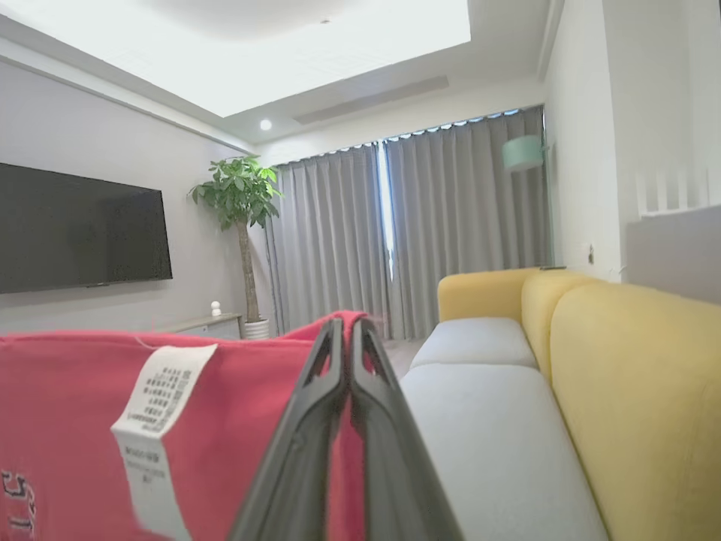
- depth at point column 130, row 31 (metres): 2.36
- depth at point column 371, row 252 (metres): 3.92
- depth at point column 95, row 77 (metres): 2.56
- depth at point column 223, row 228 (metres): 3.61
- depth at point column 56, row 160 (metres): 2.26
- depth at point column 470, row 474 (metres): 0.75
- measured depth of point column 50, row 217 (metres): 2.11
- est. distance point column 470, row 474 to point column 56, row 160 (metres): 2.86
